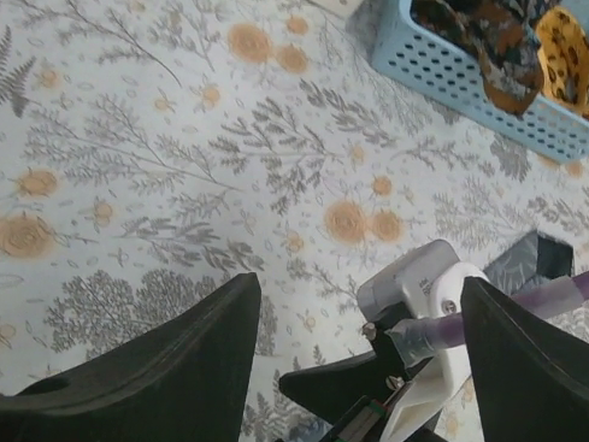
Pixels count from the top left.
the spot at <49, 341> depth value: 359 millimetres
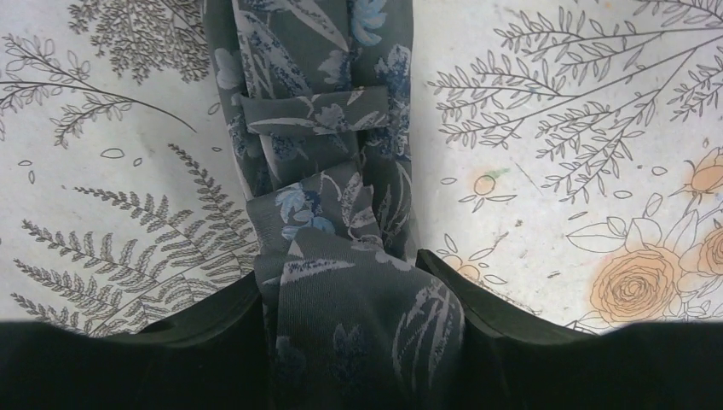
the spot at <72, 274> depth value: 155 millimetres
